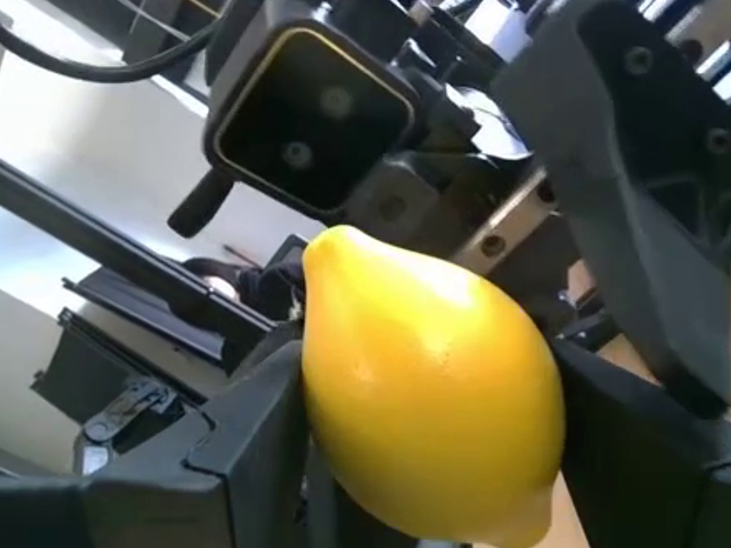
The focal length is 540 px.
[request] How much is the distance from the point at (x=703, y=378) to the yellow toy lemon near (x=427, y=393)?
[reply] 3.6cm.
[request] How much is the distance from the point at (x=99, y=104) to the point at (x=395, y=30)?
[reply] 379.7cm.
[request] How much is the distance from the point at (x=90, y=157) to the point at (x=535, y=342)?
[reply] 394.1cm.
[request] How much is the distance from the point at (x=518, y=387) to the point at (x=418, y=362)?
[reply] 1.6cm.
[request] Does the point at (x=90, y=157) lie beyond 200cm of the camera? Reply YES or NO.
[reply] YES.
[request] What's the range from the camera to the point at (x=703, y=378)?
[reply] 6.5cm.
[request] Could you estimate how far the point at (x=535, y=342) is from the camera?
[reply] 8.9cm.
